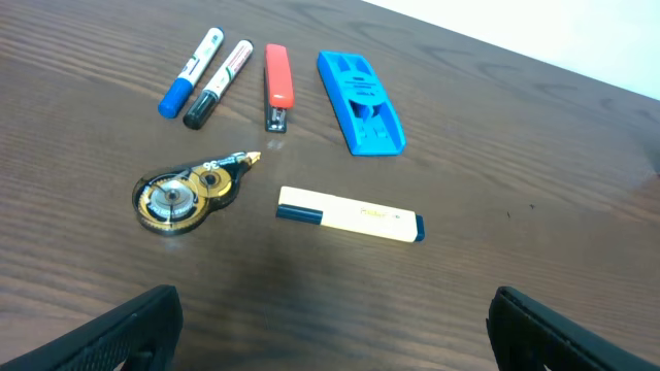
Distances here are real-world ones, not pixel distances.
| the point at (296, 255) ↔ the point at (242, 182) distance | 0.07 m. |
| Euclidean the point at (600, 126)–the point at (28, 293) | 0.67 m. |
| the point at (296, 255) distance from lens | 0.23 m. |
